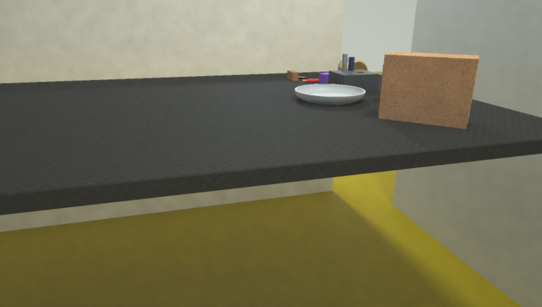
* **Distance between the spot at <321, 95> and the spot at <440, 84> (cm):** 35.7 centimetres
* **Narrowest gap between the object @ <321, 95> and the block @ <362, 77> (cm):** 2.9 centimetres
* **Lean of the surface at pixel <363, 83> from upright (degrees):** 0°
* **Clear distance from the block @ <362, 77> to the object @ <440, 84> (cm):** 25.5 centimetres
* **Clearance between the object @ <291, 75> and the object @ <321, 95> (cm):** 22.3 centimetres
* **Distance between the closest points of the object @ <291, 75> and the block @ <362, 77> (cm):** 13.5 centimetres
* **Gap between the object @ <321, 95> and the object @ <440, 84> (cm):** 8.7 centimetres
